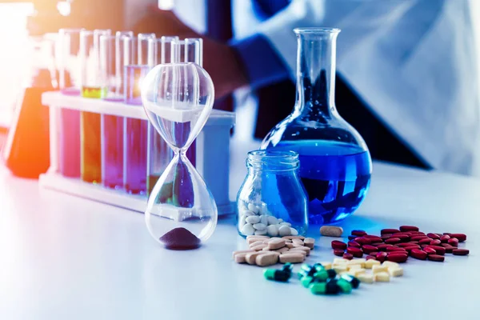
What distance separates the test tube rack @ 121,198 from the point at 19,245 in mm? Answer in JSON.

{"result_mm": 130}

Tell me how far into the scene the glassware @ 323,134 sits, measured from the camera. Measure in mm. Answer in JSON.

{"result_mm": 862}

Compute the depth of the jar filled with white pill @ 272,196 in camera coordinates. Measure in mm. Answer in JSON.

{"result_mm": 805}

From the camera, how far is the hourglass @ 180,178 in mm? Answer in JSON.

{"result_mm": 791}

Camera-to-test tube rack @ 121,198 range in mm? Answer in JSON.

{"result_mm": 899}

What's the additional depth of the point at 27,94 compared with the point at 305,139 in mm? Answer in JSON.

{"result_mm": 147}

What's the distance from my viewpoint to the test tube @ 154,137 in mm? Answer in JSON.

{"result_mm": 884}

